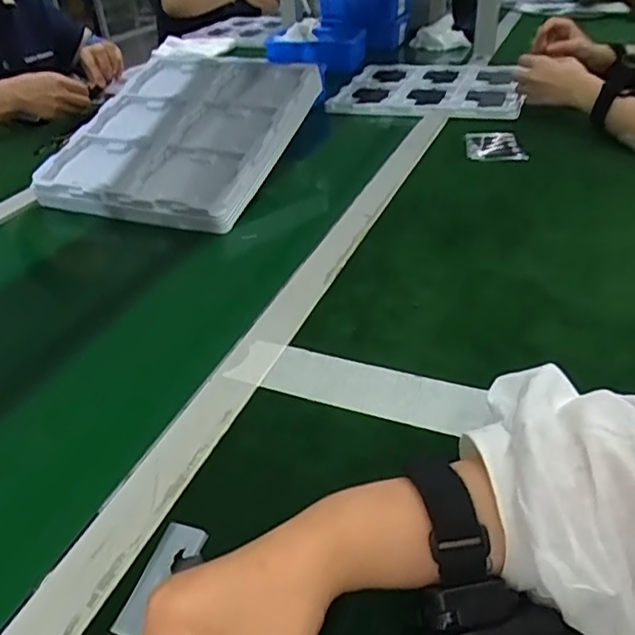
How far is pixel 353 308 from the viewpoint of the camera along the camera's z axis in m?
0.51

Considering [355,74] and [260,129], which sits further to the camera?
[355,74]

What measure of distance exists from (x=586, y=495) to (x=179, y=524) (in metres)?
0.23

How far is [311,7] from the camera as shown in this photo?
1.52m

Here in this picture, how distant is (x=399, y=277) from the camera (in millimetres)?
575

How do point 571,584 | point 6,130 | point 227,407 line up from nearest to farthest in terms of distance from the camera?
point 571,584, point 227,407, point 6,130

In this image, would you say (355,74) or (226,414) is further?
(355,74)

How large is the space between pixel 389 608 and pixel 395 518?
0.05 meters

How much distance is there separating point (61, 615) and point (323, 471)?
170mm

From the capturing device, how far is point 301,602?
0.25 m

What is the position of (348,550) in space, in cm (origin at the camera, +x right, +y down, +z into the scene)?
(1.4, 10.7, 26.6)

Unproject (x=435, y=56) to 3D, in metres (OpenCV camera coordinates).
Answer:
(0.251, -0.559, 1.234)

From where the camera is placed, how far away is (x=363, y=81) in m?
1.05

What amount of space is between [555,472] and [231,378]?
25.5 cm

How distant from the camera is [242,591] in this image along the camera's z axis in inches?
9.73

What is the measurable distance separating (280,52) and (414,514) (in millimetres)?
1089

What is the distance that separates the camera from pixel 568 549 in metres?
0.25

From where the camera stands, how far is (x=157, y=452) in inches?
15.66

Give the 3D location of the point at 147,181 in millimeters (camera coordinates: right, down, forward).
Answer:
(-211, -169, 715)

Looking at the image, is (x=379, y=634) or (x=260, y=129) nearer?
(x=379, y=634)

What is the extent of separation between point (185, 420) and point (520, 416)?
0.24 meters

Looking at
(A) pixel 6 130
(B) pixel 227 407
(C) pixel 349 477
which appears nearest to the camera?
(C) pixel 349 477

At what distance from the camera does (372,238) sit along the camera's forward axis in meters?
0.65
